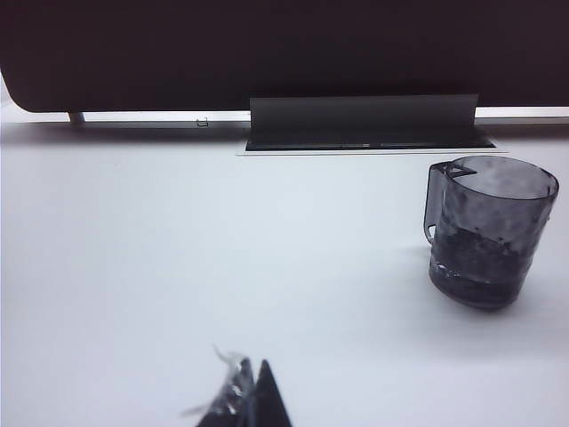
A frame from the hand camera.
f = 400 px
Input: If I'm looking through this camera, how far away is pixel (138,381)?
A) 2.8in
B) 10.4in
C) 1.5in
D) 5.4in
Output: B
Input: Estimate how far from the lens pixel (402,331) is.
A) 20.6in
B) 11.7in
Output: B
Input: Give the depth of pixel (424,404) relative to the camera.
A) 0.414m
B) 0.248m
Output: B
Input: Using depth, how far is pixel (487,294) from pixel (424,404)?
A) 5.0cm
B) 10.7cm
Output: B
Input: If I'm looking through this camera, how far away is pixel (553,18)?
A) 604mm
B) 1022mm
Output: A
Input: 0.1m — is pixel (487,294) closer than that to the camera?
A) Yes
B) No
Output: B
